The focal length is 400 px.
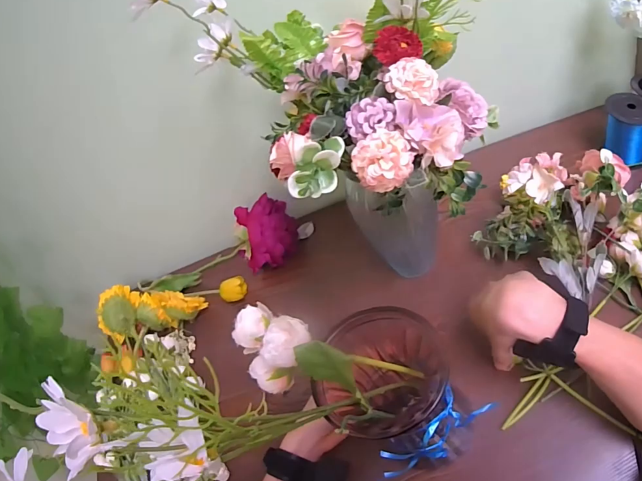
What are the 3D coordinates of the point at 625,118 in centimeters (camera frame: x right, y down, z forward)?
(43.5, -17.4, 43.4)

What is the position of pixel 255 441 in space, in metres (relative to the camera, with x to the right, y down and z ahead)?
(-0.039, 0.108, 0.195)

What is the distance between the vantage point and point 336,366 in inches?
9.08

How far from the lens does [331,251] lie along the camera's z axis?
0.65m

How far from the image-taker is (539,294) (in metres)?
0.30

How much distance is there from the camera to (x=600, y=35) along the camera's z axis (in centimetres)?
51.4

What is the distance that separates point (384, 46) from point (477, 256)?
13.02 inches

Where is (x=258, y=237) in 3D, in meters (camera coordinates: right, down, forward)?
(-0.101, -0.004, 0.641)

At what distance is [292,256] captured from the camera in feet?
2.18

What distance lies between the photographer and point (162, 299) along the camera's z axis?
0.64 m

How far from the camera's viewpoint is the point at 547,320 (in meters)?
0.29

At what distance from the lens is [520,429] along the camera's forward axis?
1.170 feet

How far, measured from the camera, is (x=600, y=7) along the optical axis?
482 millimetres
